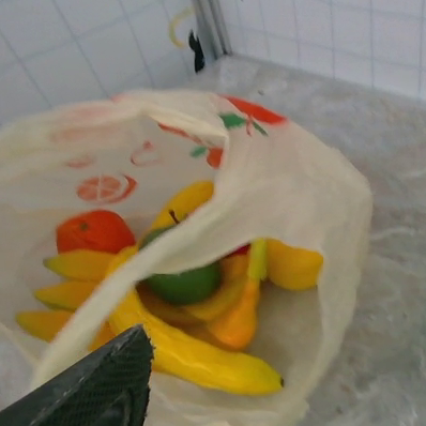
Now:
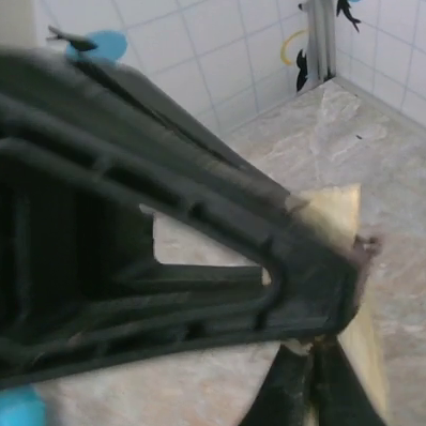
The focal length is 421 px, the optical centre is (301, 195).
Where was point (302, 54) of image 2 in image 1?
[193, 36]
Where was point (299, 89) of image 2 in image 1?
[197, 71]
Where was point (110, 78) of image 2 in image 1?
moved
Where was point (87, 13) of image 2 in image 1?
out of view
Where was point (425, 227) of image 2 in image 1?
[337, 148]
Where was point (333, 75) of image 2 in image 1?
[229, 53]
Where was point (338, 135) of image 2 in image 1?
[240, 95]
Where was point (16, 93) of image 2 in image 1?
moved
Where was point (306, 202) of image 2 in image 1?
moved
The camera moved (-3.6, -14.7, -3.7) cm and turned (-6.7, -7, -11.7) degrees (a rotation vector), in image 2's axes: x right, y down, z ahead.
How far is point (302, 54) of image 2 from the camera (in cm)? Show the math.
Match in image 1: (193, 36)
Lens distortion: small
Corrected for the turn = (193, 36) rotated by (6.7, 7, 11.7) degrees = (282, -34)
Parallax in y = -34 - 54 = -88 px
Pixels from centre = -34 - 195 = -229 px
Depth = (focal length * move down - pixels from centre * move ahead) / parallax = (421 * (-14.7) - (-229) * (-3.7)) / (-88) = (-6188.7 - 847.3) / (-88) = -7036 / (-88) = 80.0 cm
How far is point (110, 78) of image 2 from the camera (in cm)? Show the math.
Match in image 1: it moved, so can't triangulate
Depth by eye ≈ 10.3 cm
